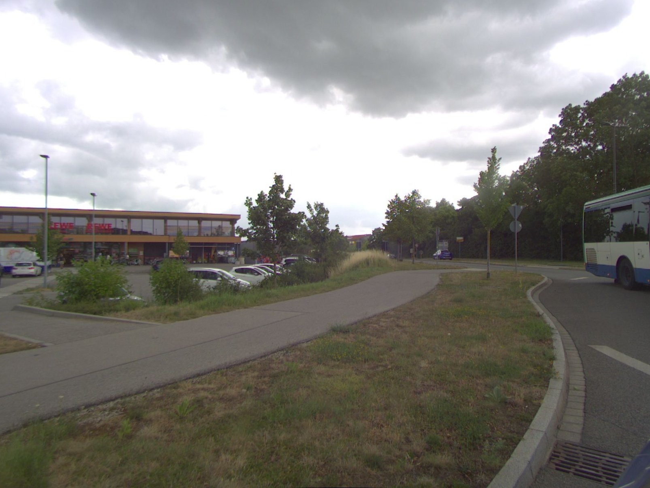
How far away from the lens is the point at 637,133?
31409mm

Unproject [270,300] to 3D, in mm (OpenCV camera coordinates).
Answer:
(-1412, 1423, 10581)

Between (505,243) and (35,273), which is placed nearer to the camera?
(35,273)

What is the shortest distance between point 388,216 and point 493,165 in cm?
2371

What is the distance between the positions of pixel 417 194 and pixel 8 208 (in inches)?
2260

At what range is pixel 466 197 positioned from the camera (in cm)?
6875

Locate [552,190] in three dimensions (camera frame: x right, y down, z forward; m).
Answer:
(23.38, -5.32, 40.48)

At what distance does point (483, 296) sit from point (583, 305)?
86.8 inches

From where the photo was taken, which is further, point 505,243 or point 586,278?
point 505,243

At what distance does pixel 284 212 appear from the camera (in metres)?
19.3

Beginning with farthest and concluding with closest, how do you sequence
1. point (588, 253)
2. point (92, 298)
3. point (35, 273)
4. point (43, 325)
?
1. point (35, 273)
2. point (588, 253)
3. point (92, 298)
4. point (43, 325)

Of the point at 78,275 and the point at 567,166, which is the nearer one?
the point at 78,275

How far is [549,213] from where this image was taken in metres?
42.6

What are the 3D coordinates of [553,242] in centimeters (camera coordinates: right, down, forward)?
(2527, -17, 4370)

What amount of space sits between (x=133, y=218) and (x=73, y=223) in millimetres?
8231

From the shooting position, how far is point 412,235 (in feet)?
110

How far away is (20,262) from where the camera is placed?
125 feet

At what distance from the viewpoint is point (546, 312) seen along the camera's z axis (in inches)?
309

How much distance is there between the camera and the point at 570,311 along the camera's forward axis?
27.9 feet

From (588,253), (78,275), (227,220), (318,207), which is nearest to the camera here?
(78,275)

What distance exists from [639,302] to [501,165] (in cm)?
847

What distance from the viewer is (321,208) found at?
115 feet

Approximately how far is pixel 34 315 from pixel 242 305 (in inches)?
192
